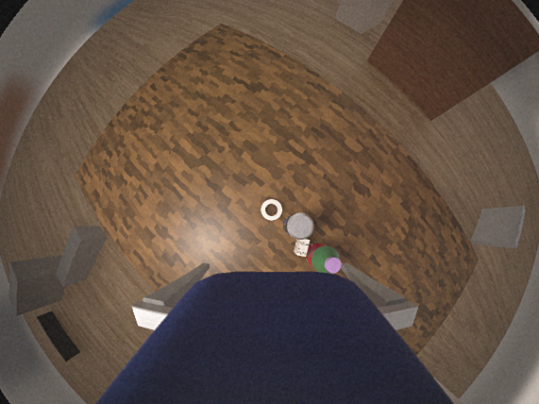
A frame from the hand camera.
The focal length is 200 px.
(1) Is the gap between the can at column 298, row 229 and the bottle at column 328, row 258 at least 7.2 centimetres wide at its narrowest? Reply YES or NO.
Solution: NO
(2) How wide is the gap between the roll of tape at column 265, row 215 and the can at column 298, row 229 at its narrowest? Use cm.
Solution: 1.6 centimetres
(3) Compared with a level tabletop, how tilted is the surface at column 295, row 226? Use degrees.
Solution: 0°
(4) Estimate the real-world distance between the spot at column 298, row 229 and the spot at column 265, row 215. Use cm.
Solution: 13.6 centimetres
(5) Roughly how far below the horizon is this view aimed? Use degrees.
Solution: 84°
